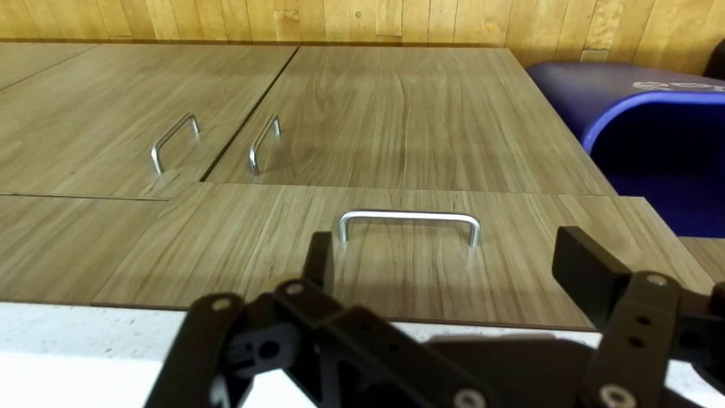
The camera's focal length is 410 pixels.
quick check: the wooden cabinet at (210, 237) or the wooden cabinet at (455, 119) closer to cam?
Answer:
The wooden cabinet at (210, 237)
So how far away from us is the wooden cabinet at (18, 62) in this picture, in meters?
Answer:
0.801 m
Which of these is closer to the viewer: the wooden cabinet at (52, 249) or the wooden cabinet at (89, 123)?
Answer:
The wooden cabinet at (52, 249)
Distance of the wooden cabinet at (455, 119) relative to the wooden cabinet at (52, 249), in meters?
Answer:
0.471 m
